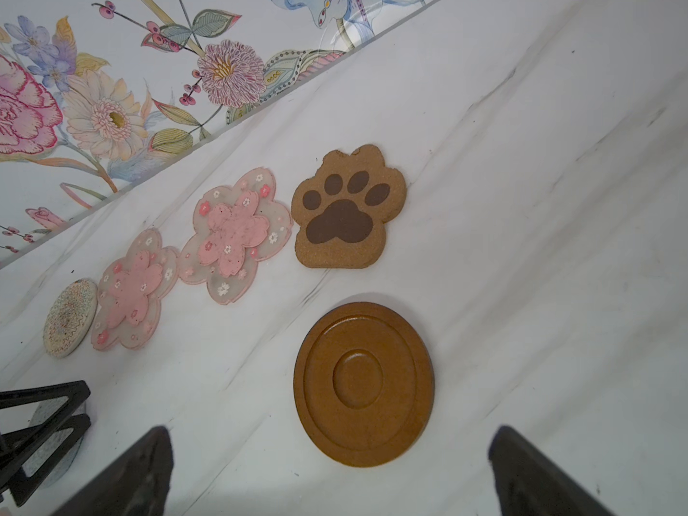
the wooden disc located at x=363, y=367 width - 0.108m
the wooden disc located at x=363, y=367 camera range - 0.246m
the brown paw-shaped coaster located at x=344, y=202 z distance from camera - 0.309m
